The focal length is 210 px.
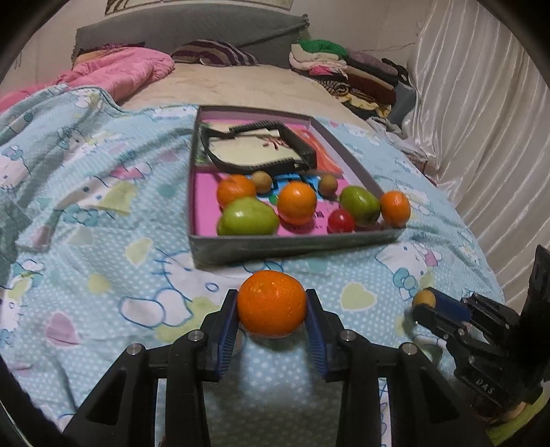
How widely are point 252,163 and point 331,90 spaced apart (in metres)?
1.47

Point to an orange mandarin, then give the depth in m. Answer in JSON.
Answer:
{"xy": [272, 303], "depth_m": 0.098}

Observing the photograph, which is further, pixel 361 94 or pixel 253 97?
pixel 361 94

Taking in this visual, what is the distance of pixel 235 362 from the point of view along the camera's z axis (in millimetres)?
116

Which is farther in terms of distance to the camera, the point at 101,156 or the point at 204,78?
the point at 204,78

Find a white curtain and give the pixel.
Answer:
(481, 120)

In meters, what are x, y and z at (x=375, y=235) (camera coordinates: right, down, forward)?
(0.101, -0.005, 0.190)

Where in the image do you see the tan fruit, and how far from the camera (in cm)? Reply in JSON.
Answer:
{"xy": [424, 297], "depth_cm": 14.5}

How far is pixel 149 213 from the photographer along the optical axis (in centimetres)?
16.9

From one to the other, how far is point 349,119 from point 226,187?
1.960ft

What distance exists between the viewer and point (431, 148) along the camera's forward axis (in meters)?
1.19

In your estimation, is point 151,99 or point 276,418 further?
point 151,99

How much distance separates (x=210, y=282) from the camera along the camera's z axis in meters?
0.15

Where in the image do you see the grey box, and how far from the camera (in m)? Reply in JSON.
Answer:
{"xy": [292, 246], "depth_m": 0.169}

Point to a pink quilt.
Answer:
[113, 74]

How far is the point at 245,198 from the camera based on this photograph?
0.16 meters

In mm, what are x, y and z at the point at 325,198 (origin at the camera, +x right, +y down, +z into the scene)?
(64, -52, 249)

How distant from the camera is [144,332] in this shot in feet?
0.34

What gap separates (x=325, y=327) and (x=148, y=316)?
0.11 meters

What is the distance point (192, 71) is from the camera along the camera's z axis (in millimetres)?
742

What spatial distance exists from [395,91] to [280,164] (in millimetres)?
1919

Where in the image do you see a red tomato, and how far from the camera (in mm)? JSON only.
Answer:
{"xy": [340, 221], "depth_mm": 197}

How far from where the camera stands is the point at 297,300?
0.10 metres
